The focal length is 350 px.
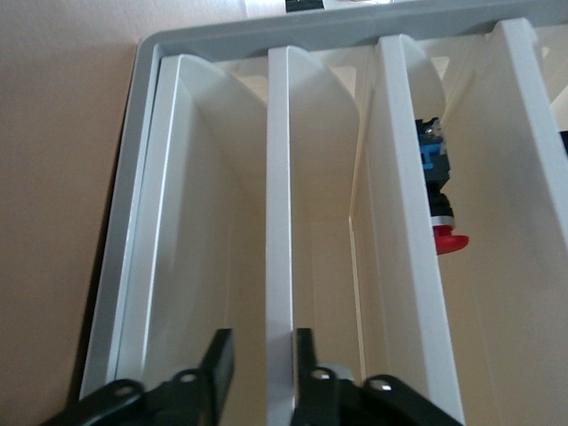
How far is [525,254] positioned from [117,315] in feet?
0.67

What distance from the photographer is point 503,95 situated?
0.19 m

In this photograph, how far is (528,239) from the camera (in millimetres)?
174

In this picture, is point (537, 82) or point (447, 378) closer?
point (447, 378)

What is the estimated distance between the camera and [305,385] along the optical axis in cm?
11.1

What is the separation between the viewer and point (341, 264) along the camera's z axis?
48.9 centimetres

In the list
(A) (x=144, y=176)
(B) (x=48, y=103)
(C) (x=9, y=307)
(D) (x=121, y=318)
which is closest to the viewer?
(C) (x=9, y=307)

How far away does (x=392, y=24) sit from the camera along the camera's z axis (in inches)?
7.95

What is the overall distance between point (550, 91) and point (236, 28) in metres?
0.21

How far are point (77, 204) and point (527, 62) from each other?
0.24 meters

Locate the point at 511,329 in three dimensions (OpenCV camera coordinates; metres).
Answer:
(0.126, 0.065, 0.189)

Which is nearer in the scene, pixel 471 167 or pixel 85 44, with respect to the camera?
pixel 85 44

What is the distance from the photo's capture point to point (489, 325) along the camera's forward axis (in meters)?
0.21

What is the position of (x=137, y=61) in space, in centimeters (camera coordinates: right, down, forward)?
(-8.7, -9.1, 20.9)

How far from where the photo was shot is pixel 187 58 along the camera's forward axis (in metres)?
0.21

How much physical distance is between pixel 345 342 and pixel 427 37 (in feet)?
1.21

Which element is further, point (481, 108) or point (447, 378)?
point (481, 108)

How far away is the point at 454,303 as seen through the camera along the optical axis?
25.0 cm

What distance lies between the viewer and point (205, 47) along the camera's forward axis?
0.21 m

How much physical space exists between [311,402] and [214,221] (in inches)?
7.50

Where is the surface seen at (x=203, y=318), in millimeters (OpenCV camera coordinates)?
(-55, 72, 236)

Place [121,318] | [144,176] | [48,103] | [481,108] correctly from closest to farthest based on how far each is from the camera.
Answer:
[48,103]
[121,318]
[144,176]
[481,108]

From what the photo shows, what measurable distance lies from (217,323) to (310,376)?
16.1 centimetres
